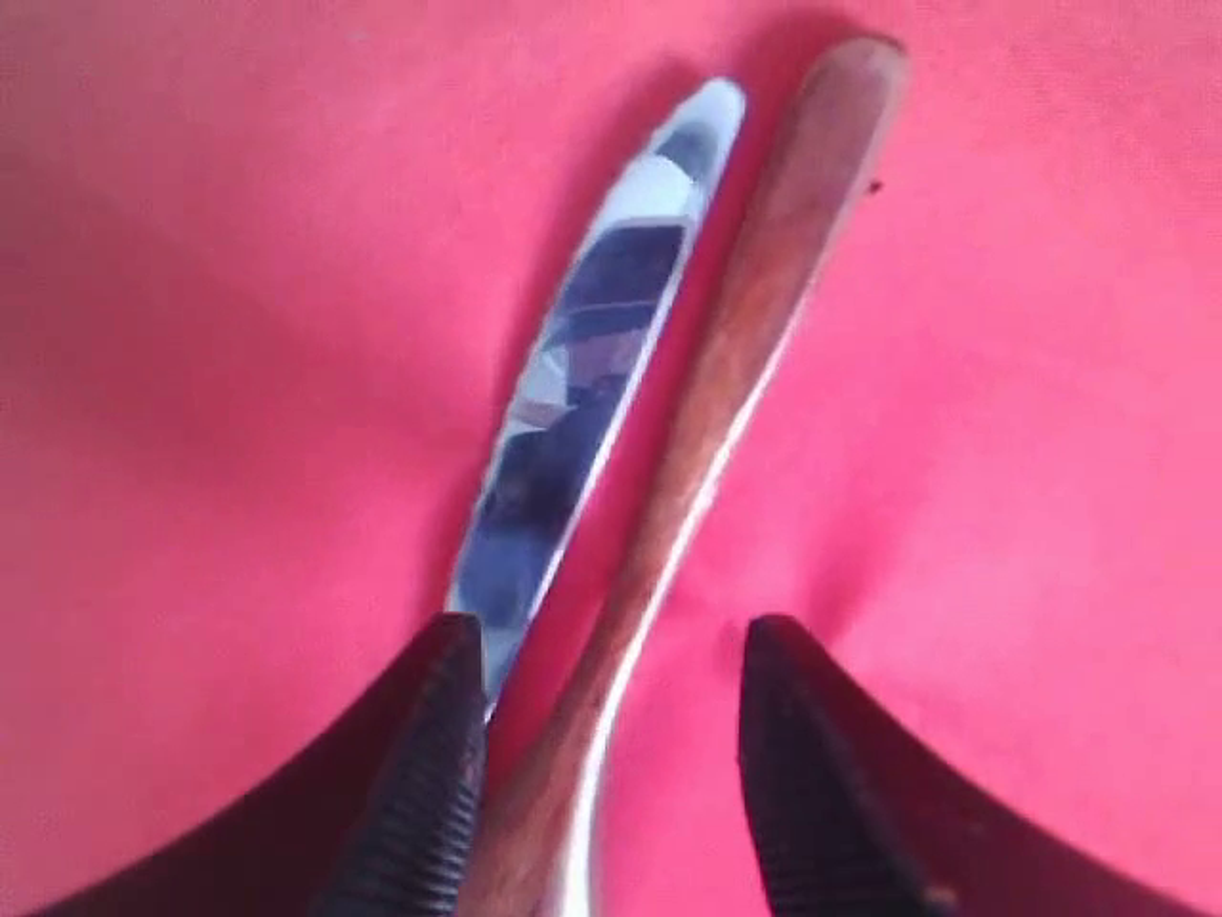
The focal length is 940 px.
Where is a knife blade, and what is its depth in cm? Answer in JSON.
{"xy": [592, 363], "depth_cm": 14.1}
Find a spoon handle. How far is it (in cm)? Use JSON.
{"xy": [745, 325], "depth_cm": 13.9}
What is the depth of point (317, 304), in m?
0.142
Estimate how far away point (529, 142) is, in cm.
13.8
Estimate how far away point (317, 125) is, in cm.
13.9
